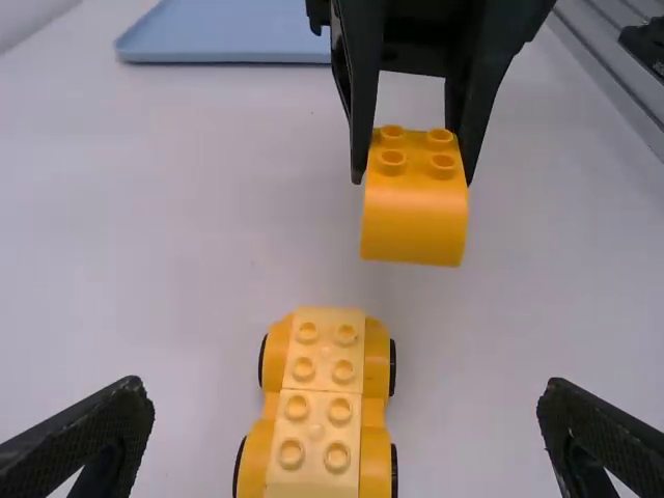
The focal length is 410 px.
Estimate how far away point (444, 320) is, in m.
0.22
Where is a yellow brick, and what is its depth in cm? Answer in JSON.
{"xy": [314, 451], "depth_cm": 14.0}
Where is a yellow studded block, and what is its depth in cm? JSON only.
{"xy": [416, 191], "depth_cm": 12.1}
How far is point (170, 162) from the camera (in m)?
0.32
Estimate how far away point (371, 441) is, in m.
0.15
